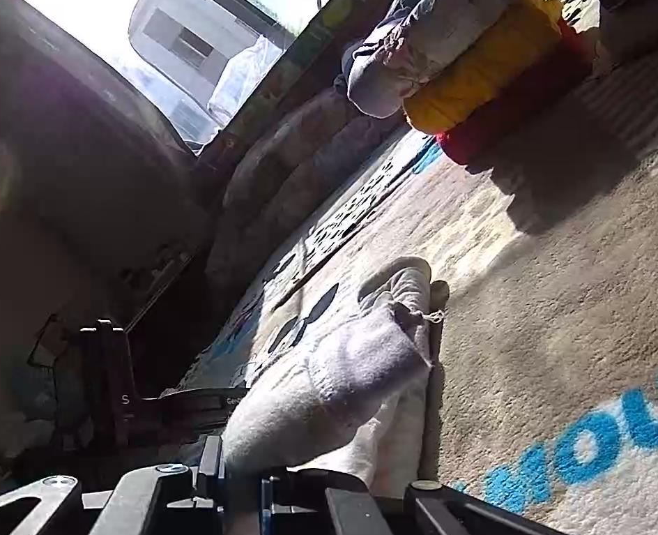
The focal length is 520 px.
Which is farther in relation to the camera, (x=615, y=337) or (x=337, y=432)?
(x=615, y=337)

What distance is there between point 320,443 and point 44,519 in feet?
0.20

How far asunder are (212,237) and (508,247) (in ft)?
6.10

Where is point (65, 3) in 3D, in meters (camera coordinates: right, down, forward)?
(-1.073, -1.187, 1.837)

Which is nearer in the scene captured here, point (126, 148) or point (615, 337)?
point (615, 337)

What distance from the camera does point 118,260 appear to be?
2.32 m

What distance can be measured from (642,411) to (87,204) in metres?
2.39

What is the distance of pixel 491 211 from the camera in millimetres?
413

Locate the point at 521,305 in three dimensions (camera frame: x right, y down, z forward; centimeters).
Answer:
(10.8, 1.9, 27.7)

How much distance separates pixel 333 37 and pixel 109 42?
37.83 inches

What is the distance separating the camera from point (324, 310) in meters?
0.59

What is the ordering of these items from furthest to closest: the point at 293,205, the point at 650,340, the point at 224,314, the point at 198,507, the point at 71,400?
the point at 224,314, the point at 293,205, the point at 71,400, the point at 650,340, the point at 198,507

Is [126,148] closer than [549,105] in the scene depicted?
No

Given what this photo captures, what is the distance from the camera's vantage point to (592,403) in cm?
17.8

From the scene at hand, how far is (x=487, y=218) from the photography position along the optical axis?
40.9 cm

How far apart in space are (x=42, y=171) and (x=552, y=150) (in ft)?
7.66

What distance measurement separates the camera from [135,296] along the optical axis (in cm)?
220.2

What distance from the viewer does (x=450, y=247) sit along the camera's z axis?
1.425ft

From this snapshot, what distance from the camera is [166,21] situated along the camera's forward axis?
6.066 feet

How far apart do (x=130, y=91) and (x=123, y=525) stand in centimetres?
208.3

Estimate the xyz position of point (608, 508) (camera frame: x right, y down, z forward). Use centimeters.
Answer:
(9.5, 7.3, 13.8)

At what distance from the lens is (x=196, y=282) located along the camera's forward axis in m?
1.96

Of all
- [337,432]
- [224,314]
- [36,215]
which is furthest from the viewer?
[36,215]
